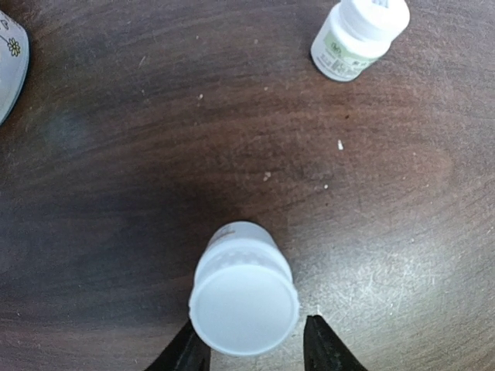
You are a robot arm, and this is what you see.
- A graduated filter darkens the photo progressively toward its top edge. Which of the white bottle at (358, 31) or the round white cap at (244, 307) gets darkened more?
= the white bottle
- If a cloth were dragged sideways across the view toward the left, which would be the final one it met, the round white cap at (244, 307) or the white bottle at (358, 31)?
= the round white cap
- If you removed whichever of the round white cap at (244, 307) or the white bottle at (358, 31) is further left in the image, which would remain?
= the white bottle
